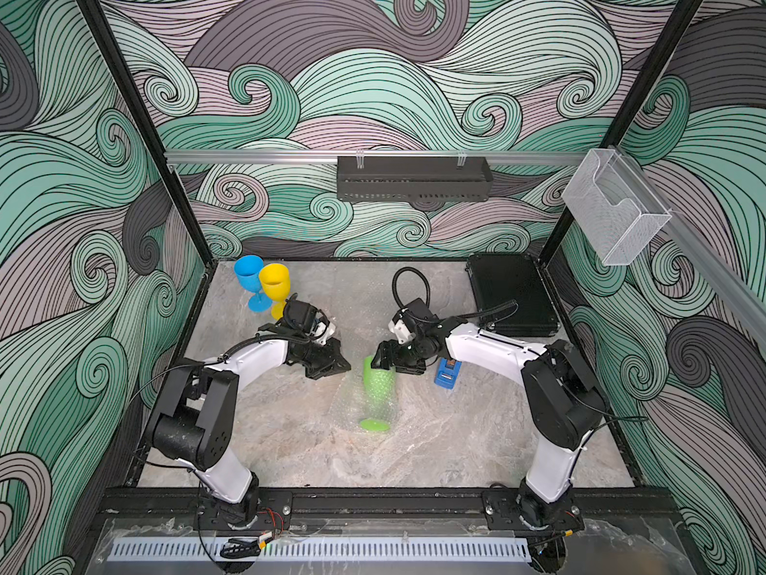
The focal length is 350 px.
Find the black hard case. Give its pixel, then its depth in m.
(512, 299), 0.632 m
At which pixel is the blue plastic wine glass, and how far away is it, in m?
(246, 267), 0.992 m
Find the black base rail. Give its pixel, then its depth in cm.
(389, 502), 76.4 cm
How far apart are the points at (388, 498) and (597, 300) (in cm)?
79.1
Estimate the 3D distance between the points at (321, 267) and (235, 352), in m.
0.69
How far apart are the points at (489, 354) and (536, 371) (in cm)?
9.8
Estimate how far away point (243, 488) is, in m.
0.63
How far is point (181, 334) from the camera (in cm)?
110.0
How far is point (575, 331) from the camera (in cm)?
110.9
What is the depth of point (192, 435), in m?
0.46
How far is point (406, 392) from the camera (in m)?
0.93
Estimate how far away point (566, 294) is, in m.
1.16
